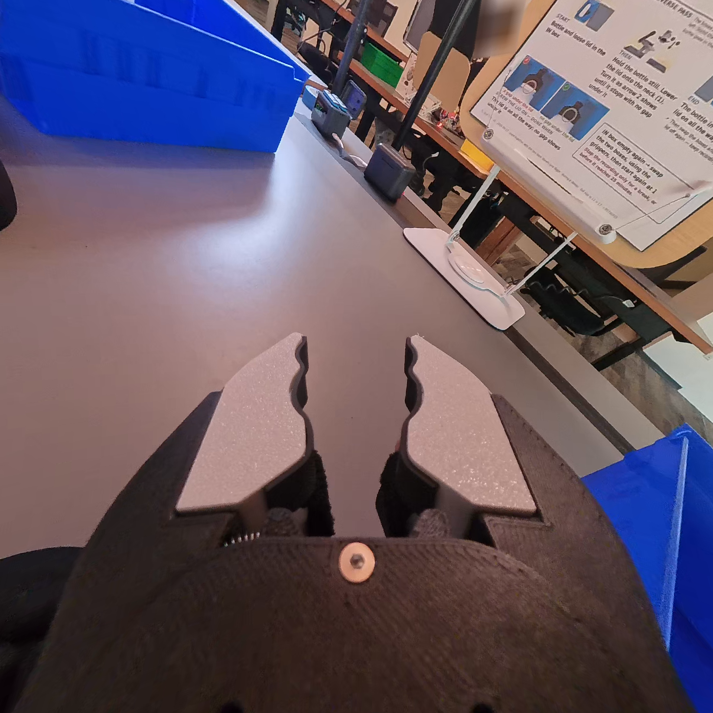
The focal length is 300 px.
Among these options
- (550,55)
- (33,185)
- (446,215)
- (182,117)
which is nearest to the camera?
(33,185)

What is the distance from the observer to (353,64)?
1747 mm

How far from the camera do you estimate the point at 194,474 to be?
6.8 centimetres

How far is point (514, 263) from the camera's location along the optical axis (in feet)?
11.465

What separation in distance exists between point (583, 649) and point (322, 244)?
357 mm

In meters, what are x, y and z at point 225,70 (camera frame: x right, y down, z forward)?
(-0.129, -0.281, 0.293)

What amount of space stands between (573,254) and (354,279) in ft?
5.134

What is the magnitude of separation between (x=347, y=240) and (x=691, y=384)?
4.889 metres

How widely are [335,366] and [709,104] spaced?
462mm

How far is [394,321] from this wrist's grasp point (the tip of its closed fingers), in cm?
18.6

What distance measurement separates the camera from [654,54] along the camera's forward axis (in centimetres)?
31.6

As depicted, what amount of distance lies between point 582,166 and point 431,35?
1.829 meters

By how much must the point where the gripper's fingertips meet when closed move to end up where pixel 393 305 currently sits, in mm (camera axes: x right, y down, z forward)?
(44, -49, 195)

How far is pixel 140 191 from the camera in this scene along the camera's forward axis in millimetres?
255

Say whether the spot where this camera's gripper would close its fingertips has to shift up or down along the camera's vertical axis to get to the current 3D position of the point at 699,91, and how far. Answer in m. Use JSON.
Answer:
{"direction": "up", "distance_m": 0.261}

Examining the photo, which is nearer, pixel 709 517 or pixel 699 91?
pixel 709 517

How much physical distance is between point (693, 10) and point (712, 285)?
4982mm

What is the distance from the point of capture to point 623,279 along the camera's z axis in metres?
1.266

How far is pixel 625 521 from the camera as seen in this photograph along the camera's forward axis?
0.174 meters

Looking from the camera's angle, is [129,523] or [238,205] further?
[238,205]

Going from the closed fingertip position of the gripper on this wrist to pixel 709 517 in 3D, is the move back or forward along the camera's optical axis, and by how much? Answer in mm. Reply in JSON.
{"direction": "forward", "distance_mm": 94}

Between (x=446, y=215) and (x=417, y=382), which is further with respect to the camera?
(x=446, y=215)

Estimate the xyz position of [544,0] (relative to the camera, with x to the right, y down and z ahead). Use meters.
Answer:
(0.224, -0.425, 0.357)

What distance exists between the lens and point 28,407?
0.137 meters

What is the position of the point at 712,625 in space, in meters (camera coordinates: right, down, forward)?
(0.286, 0.217, 0.241)

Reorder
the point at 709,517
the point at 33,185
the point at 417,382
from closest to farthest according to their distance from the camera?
the point at 417,382 → the point at 33,185 → the point at 709,517

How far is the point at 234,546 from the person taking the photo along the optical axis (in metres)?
0.052
